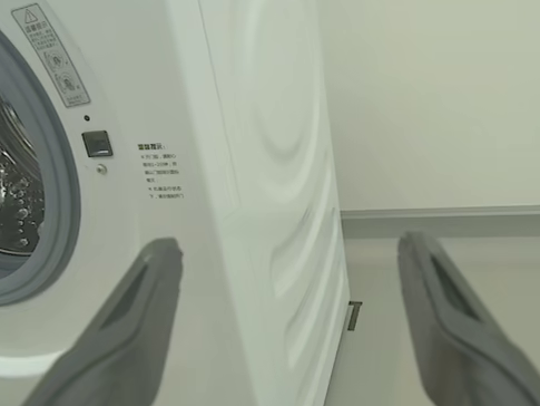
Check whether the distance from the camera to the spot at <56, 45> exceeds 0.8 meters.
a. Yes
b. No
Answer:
b
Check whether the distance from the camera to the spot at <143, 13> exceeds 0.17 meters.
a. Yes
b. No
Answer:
a
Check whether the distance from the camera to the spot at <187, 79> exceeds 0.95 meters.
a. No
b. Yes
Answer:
a
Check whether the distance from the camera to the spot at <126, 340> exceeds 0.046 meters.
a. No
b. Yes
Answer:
b
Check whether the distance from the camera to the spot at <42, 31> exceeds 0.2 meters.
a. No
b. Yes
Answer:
b
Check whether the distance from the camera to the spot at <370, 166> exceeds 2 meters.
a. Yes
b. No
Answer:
b
